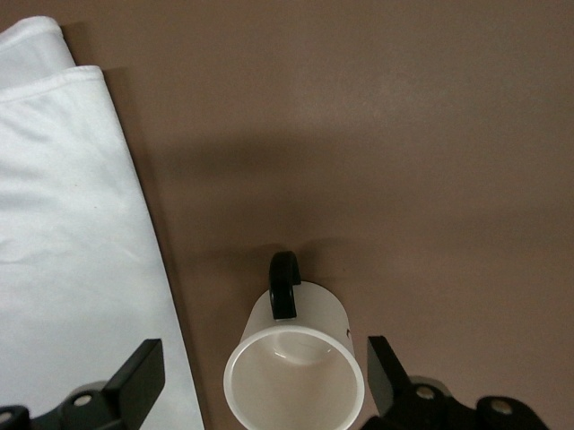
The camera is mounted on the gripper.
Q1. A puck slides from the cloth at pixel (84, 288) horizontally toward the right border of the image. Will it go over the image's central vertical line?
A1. yes

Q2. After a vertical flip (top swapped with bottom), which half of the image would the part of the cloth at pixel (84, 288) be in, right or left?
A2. left

